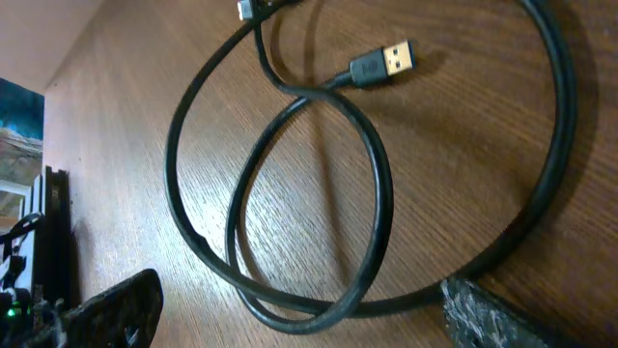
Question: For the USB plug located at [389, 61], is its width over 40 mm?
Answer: Nope

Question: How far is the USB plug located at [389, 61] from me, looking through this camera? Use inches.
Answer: Estimated at 5.8 in.

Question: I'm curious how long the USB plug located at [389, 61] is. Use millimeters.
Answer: 30 mm end to end.

